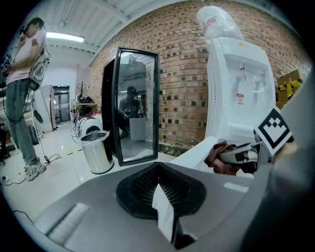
camera depth of the cloth at (219, 155)	7 inches
depth at the surface at (89, 137)	20 inches
farther target (the surface at (177, 143), the surface at (144, 102))	The surface at (177, 143)
the surface at (131, 58) camera range	19 inches
real distance the cloth at (219, 155) to the surface at (144, 102)	23 inches
further back: the surface at (135, 91) or the surface at (174, 138)	The surface at (174, 138)
